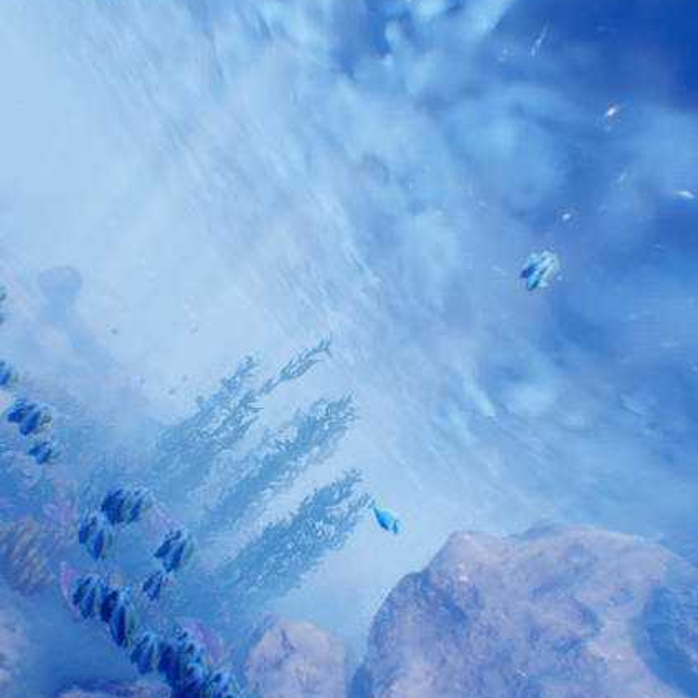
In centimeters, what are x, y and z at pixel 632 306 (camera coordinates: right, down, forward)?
(591, -83, 1161)

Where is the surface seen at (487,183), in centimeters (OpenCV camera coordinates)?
(312, -368, 1271)

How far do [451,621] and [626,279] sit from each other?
830 cm

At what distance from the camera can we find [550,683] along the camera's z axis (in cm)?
1033

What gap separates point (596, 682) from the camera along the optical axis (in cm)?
1028

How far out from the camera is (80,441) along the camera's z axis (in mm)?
15003

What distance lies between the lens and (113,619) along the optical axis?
516cm

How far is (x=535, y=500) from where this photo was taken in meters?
25.0

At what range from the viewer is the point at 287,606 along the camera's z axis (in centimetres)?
2466

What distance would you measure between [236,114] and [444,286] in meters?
11.5

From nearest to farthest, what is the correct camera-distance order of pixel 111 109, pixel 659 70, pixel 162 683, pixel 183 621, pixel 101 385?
pixel 162 683 → pixel 659 70 → pixel 183 621 → pixel 101 385 → pixel 111 109

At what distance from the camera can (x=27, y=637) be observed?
6.85m

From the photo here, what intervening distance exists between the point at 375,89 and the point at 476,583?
12100 millimetres

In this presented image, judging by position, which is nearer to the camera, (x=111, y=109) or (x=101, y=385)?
(x=101, y=385)

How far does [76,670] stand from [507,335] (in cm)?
1395

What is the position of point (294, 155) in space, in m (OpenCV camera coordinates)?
(-2.08, -7.02, 20.26)

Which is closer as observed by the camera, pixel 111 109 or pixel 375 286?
pixel 375 286

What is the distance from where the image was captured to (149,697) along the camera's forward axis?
6.70 metres

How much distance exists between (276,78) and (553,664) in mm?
17645

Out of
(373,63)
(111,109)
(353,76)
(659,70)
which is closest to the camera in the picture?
(659,70)

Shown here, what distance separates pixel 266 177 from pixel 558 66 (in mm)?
16802

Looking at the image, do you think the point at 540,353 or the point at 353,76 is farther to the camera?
the point at 540,353

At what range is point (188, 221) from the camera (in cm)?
4954
